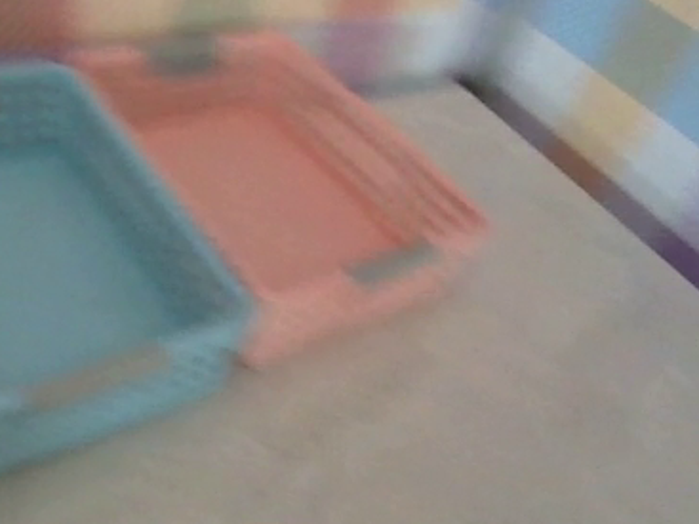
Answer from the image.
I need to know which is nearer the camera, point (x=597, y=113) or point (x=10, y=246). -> Point (x=10, y=246)
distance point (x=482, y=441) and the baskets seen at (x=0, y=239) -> 37.5 centimetres
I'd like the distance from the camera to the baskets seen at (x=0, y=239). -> 52.6 centimetres
